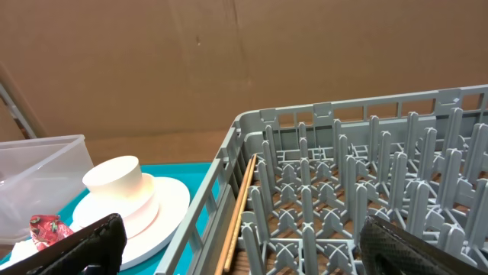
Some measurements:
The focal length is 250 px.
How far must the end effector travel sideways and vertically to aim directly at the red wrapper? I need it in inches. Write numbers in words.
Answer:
ten inches to the left and seven inches down
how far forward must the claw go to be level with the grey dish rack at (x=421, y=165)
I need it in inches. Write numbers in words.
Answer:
nine inches
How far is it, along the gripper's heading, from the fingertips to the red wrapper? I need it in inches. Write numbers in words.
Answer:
seven inches
